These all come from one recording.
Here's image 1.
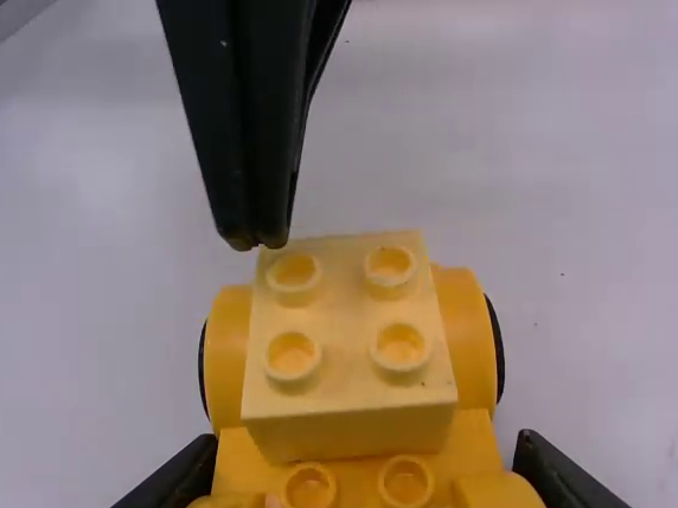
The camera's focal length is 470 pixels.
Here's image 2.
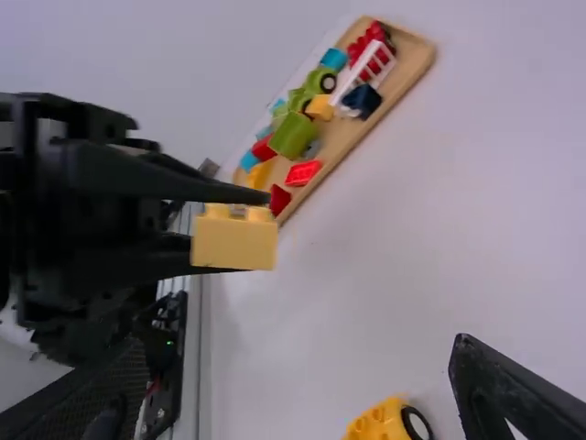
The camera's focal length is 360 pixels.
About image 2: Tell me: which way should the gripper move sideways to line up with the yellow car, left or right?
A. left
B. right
B
